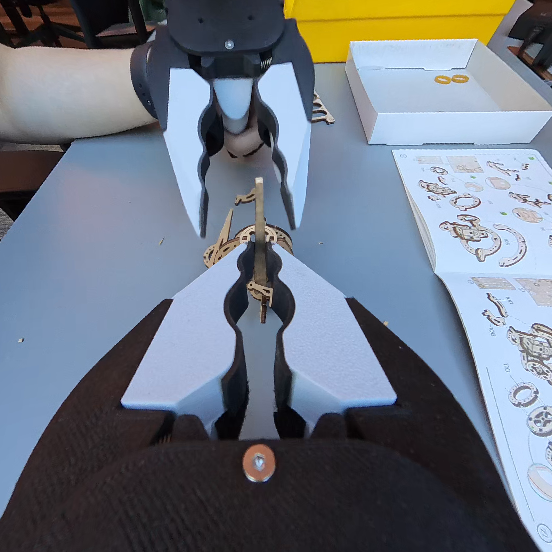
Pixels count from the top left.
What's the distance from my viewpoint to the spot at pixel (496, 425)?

About 15.8 cm from the camera.

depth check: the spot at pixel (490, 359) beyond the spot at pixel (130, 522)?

Yes.

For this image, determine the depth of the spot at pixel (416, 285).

I'd say 20.8 cm.

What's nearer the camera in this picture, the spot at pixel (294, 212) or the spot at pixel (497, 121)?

The closer one is the spot at pixel (294, 212).

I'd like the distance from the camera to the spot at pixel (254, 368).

The spot at pixel (254, 368) sits about 17.4 cm away.

